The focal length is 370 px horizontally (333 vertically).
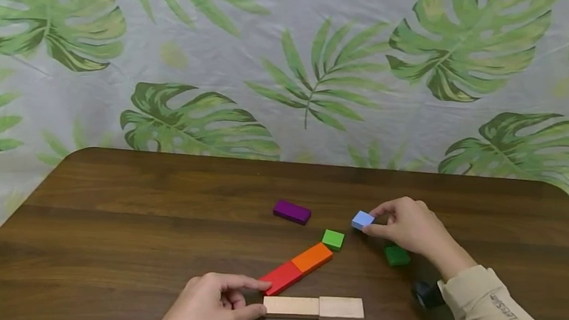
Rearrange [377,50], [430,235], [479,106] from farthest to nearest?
[479,106], [377,50], [430,235]

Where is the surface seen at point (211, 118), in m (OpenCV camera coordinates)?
(-0.133, -0.085, 0.675)

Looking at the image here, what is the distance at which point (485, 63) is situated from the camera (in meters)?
0.54

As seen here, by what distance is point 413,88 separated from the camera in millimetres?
581

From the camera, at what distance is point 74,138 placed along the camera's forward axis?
2.386 feet

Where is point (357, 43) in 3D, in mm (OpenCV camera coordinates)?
(107, -192, 525)

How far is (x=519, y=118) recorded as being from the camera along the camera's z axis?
60.7cm

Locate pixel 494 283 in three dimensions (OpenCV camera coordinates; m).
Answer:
(0.238, 0.155, 0.418)

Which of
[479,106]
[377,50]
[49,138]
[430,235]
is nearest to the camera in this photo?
[430,235]

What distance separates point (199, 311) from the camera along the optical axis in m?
0.44

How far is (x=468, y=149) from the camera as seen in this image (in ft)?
2.23

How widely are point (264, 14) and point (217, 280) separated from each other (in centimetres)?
39.5

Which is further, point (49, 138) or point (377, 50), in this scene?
point (49, 138)

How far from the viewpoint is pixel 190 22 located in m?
0.53

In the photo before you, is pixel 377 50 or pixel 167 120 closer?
pixel 377 50

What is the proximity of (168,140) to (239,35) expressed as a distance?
0.30m

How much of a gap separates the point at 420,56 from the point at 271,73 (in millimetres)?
234

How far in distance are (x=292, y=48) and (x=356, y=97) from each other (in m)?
0.14

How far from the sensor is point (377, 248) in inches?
23.80

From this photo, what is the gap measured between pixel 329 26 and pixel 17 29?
0.46 meters

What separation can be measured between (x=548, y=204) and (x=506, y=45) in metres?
0.38

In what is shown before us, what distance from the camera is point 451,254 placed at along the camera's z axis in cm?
45.4
